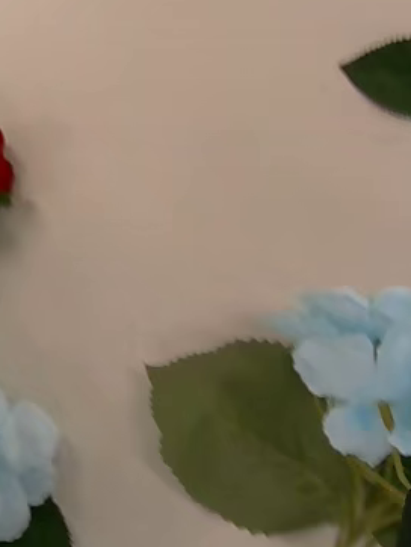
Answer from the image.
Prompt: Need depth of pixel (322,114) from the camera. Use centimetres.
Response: 34 cm from the camera.

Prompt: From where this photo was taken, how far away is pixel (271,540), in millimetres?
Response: 288 mm.

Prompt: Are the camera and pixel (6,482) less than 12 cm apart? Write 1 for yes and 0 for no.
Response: 0

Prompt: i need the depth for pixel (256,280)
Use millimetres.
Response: It's roughly 327 mm from the lens.

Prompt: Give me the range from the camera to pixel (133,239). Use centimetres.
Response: Somewhere near 36 cm.

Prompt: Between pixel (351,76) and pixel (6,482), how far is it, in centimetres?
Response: It comes to 29 cm.

